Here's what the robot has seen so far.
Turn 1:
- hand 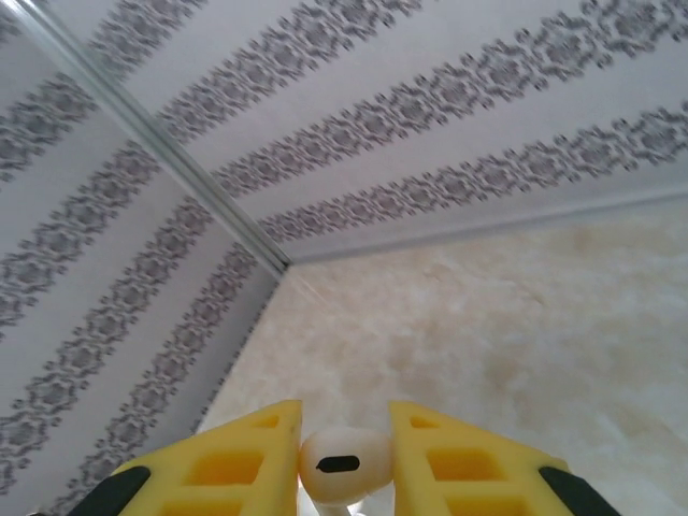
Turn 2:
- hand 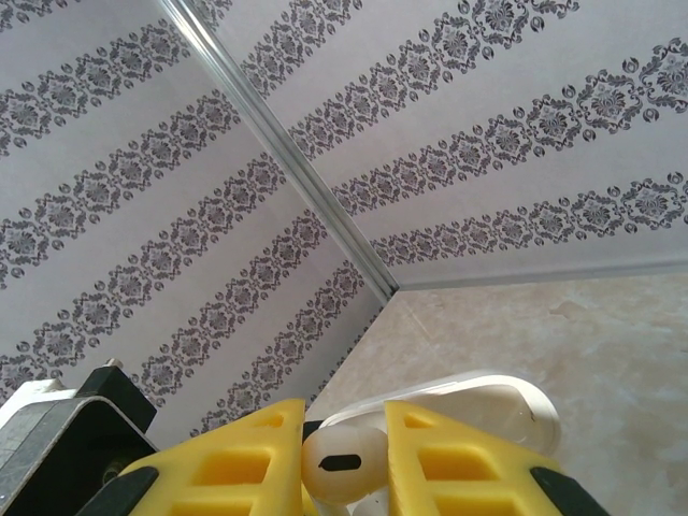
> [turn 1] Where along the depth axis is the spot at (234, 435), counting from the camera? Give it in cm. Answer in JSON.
{"estimate_cm": 7.4}
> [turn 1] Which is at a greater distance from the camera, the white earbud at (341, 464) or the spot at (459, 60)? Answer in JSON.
{"estimate": "spot at (459, 60)"}
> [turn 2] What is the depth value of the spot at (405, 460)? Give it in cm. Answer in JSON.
{"estimate_cm": 6.5}
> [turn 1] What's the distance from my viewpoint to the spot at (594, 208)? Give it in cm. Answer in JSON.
{"estimate_cm": 53.1}
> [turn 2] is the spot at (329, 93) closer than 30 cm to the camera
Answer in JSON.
{"estimate": false}
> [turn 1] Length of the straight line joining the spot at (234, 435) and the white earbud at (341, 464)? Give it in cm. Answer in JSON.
{"estimate_cm": 2.3}
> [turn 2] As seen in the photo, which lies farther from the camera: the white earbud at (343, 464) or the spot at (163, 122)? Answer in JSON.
{"estimate": "spot at (163, 122)"}
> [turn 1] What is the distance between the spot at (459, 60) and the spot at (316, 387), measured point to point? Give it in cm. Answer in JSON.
{"estimate_cm": 45.7}
